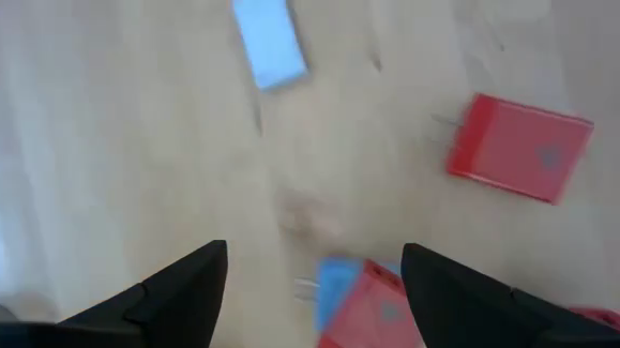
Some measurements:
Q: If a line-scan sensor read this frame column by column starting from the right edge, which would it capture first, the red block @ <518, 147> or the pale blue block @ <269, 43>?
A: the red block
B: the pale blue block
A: A
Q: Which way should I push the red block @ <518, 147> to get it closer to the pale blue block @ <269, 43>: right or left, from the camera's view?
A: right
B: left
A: B
